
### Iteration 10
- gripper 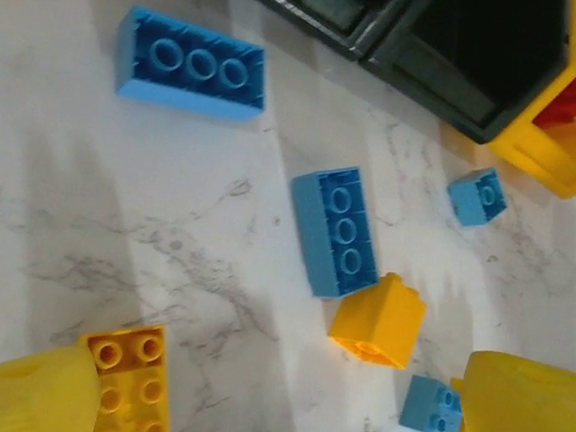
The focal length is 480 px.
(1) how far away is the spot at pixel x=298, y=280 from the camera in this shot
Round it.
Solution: 26 cm
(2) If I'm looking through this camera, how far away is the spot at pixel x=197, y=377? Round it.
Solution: 22 cm
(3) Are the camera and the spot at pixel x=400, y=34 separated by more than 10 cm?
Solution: Yes
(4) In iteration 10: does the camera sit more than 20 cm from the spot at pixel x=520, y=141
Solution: Yes

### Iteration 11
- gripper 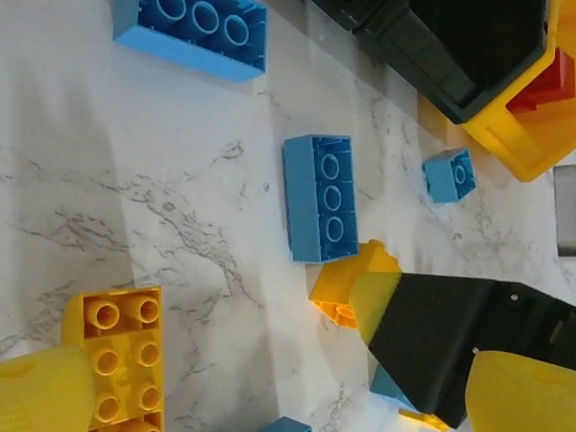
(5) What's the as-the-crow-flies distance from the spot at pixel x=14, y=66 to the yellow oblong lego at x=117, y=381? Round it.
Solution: 12 cm
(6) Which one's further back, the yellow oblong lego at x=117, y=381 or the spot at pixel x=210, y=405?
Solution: The spot at pixel x=210, y=405
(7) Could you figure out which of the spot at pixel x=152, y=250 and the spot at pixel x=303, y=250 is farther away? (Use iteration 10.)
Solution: The spot at pixel x=303, y=250
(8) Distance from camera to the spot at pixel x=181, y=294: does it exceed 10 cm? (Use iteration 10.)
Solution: Yes

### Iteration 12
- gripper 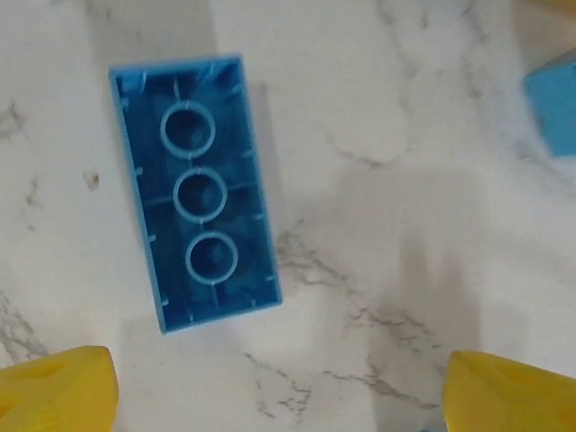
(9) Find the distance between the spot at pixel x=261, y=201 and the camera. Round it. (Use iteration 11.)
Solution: 24 cm

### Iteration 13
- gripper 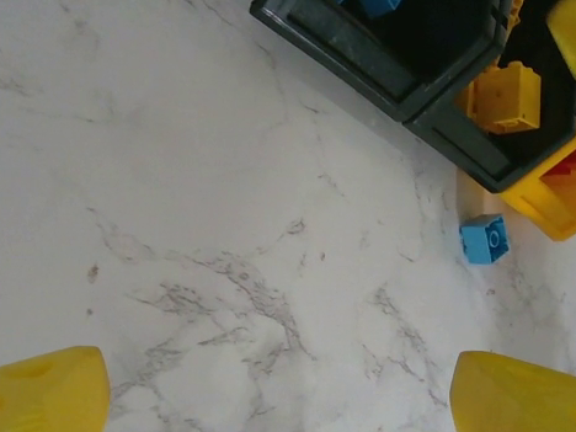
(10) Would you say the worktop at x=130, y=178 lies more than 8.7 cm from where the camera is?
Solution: Yes

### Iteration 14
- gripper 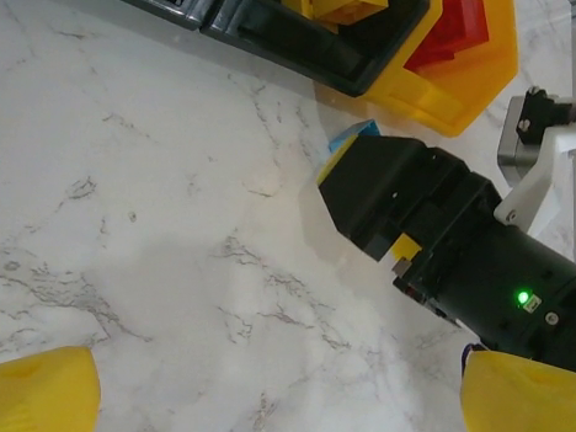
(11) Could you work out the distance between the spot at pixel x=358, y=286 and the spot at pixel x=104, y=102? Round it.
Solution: 21 cm
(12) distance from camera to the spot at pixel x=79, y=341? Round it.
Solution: 21 cm
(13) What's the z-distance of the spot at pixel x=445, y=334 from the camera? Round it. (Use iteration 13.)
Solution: 37 cm
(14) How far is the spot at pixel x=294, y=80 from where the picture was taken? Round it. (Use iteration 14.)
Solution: 31 cm
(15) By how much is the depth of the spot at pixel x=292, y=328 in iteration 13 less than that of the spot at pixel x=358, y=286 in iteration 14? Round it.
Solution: 7 cm
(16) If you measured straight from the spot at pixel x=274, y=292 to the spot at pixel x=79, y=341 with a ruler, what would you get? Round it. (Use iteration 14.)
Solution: 11 cm
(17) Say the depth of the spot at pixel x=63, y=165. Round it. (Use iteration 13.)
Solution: 20 cm
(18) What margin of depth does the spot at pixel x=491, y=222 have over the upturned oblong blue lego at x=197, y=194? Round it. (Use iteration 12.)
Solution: 5 cm
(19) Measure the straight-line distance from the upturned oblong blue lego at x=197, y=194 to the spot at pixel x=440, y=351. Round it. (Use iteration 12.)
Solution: 11 cm
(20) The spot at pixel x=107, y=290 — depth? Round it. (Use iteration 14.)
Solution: 22 cm
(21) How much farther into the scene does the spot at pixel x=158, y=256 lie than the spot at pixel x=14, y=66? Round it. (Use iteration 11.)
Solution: 4 cm
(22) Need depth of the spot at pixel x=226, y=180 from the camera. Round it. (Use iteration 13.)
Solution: 25 cm
